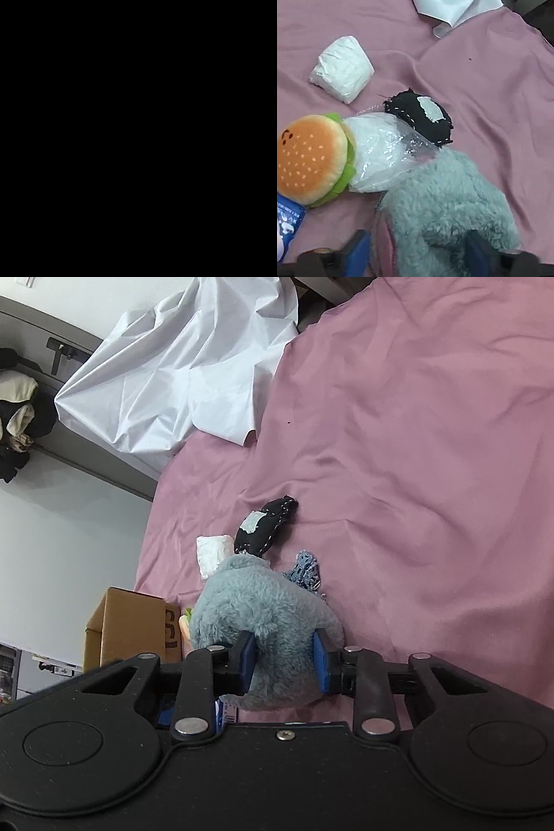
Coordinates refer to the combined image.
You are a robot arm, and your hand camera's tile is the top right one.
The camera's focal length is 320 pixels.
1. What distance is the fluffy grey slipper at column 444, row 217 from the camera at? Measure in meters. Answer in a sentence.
The fluffy grey slipper at column 444, row 217 appears at a camera distance of 0.148 meters.
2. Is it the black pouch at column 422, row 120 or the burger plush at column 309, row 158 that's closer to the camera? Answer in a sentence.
In this photo, of the black pouch at column 422, row 120 and the burger plush at column 309, row 158, the one closer to the camera is the burger plush.
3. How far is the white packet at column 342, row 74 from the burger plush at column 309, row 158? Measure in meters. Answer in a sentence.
A string stretched from the white packet at column 342, row 74 to the burger plush at column 309, row 158 would measure 0.091 meters.
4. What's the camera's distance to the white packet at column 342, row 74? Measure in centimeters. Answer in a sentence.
The estimated depth of the white packet at column 342, row 74 from the camera is 23.7 centimeters.
